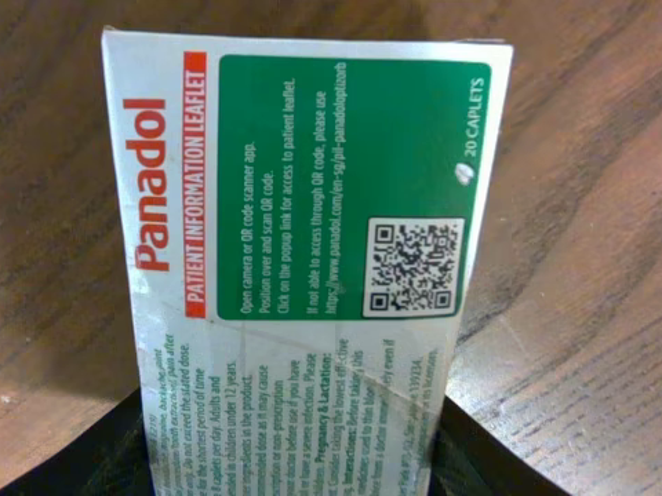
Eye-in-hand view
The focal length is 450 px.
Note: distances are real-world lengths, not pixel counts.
### What's the straight distance from the spot at (x=435, y=350) over to the spot at (x=621, y=272)? No need to be exact.
6 centimeters

### Who is nearer to the camera, the spot at (x=589, y=463) or the spot at (x=71, y=37)?
the spot at (x=71, y=37)

### Order the spot at (x=655, y=332) and the spot at (x=435, y=350) by distance to the camera: which is closest?
the spot at (x=435, y=350)

